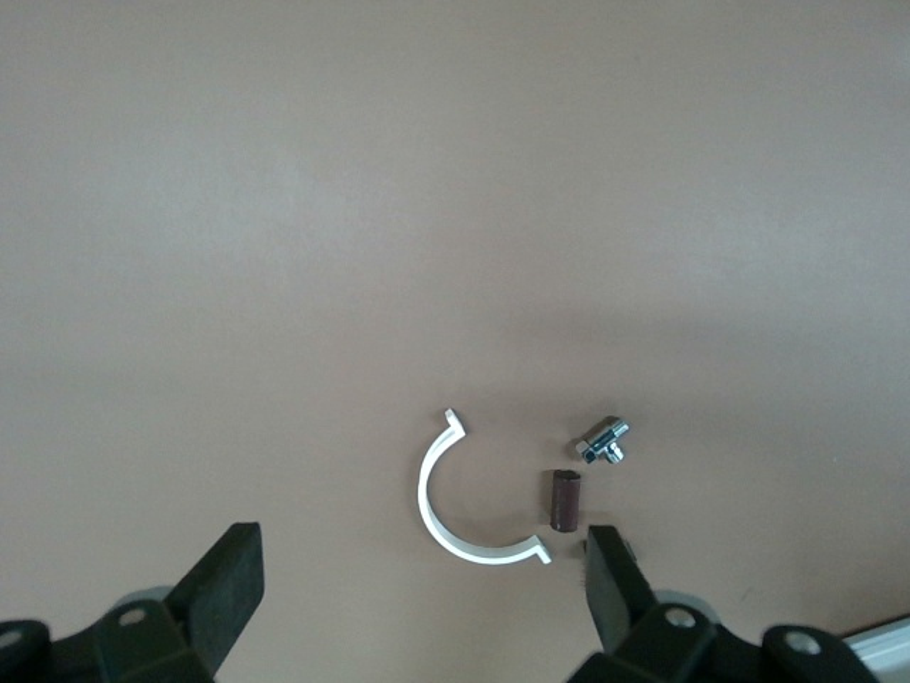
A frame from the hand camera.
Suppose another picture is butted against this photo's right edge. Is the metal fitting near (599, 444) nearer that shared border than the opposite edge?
yes
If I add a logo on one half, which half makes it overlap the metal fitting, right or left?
right
